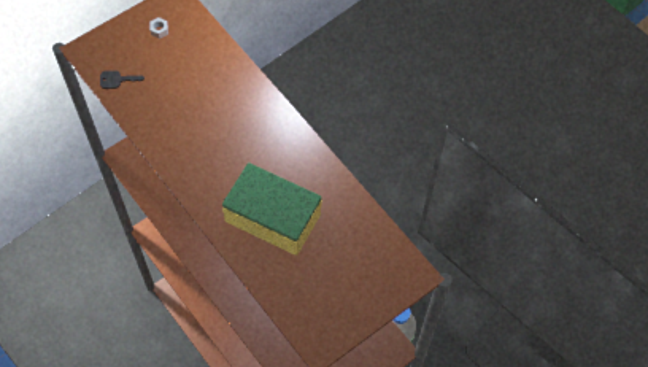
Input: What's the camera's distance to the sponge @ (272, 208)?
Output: Approximately 3.2 ft
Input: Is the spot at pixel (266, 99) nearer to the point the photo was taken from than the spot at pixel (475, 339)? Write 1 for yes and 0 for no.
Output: 1
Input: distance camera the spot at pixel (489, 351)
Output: Approximately 5.5 ft
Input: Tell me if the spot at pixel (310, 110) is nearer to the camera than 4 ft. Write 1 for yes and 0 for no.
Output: 0
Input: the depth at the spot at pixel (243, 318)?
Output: Approximately 4.0 ft
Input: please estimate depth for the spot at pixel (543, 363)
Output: Approximately 5.5 ft
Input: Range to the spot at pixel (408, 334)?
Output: Approximately 5.1 ft
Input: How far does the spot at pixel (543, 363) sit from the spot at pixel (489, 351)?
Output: Approximately 0.3 ft
